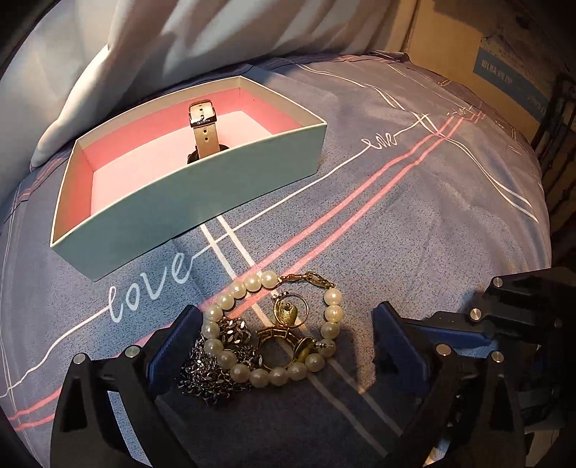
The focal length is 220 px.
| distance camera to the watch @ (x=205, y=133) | 133 millimeters. |
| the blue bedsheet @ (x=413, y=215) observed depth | 148 millimeters. |
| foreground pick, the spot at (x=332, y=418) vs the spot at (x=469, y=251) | The spot at (x=332, y=418). |
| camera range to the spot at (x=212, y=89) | 191 millimeters. |
